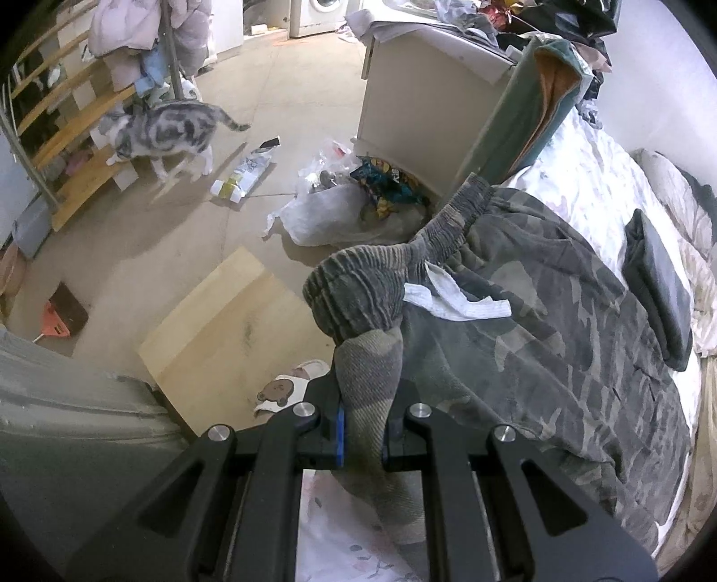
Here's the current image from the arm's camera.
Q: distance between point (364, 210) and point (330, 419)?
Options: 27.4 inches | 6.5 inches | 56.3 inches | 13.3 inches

27.4 inches

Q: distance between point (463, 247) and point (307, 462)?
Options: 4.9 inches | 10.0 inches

10.0 inches

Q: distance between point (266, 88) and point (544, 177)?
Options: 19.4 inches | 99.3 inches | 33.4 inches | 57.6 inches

57.6 inches

